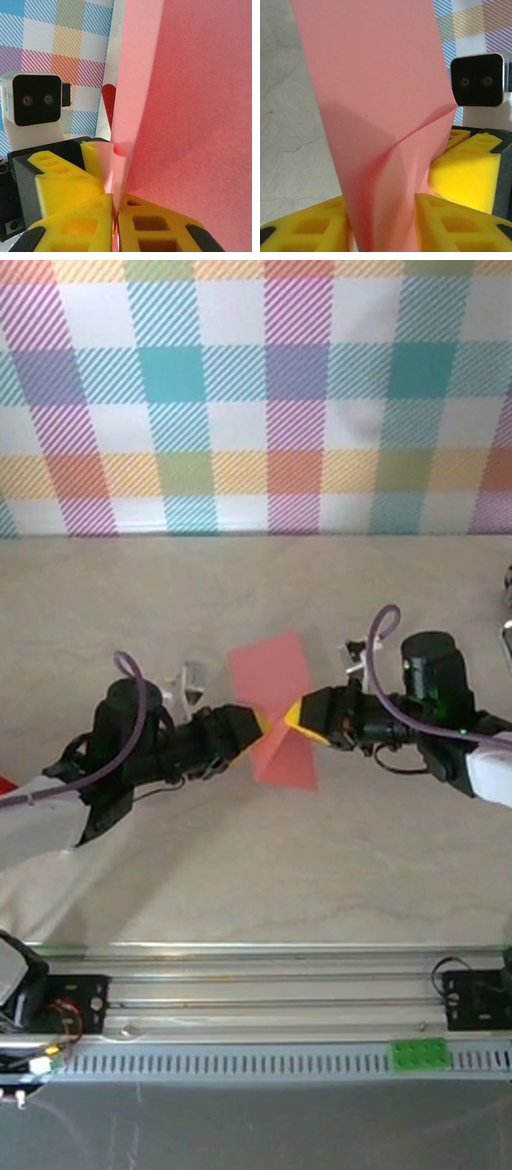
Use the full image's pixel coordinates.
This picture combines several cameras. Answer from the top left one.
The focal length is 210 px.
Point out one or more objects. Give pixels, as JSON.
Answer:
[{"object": "sheet", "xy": [208, 105]}]

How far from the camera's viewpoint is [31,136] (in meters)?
0.175

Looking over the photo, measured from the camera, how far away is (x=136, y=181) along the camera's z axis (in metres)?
0.143

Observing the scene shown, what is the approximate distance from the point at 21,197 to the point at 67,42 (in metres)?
0.609

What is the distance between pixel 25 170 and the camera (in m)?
0.121

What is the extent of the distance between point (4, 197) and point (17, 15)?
1.977 ft

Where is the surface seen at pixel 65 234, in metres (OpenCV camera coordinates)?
(-0.018, 0.032, 0.060)

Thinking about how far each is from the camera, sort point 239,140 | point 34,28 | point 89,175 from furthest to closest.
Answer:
point 34,28, point 239,140, point 89,175

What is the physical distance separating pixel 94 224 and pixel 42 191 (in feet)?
0.175

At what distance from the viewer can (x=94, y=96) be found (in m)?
0.722

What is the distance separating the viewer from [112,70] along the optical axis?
591 mm

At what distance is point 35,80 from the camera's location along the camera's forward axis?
0.539 feet

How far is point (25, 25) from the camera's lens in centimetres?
58.3

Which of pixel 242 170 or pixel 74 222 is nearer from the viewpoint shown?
pixel 74 222

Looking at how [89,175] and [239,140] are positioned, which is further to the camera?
[239,140]

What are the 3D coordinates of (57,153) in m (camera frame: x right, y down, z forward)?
(-0.060, 0.025, 0.177)

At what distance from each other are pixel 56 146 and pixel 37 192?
69 millimetres

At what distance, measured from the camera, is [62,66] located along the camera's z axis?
2.148 ft
